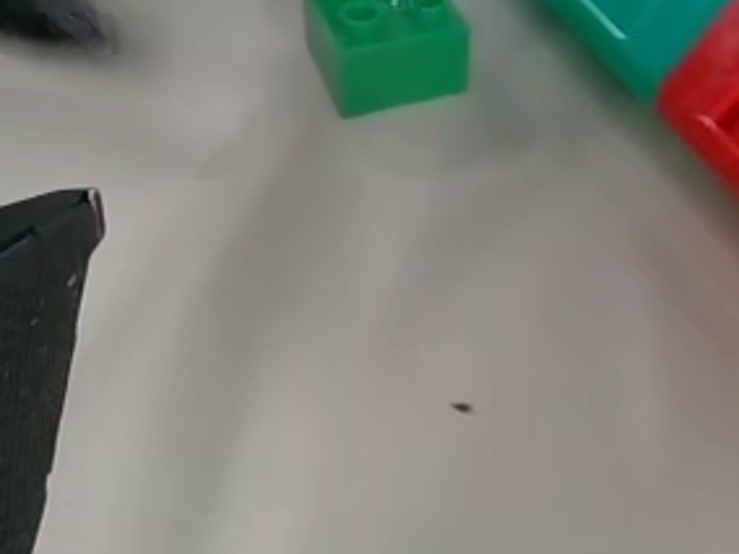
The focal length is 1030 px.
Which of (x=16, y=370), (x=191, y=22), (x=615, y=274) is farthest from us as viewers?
(x=191, y=22)

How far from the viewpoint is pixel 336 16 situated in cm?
23.5

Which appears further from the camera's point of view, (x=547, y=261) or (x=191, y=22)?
(x=191, y=22)

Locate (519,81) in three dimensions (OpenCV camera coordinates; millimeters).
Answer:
(37, -48, 248)

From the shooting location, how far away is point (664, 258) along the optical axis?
209 millimetres

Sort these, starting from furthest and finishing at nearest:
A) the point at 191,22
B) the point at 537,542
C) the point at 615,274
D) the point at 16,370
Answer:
the point at 191,22 > the point at 615,274 > the point at 537,542 > the point at 16,370

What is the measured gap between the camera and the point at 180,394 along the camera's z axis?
0.19 metres

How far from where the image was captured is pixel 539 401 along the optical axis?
0.19 meters

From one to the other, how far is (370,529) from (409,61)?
0.11 m

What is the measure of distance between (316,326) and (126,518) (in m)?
0.05

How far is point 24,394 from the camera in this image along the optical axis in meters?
0.09

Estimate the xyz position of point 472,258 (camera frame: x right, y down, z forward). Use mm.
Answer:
(21, -4, 211)

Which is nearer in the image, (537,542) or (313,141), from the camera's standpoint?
(537,542)

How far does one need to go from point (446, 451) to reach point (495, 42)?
0.12m

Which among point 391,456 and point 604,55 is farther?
point 604,55

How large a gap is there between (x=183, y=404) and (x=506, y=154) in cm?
9.1

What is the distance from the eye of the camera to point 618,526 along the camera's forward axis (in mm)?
173

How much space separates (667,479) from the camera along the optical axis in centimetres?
17.8

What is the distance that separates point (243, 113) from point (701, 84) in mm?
107

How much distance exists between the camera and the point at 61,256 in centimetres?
9.3

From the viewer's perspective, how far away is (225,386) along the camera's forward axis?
19.4 centimetres

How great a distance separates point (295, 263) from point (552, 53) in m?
0.09

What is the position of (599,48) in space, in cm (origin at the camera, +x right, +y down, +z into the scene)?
(5.1, -5.1, 22.2)
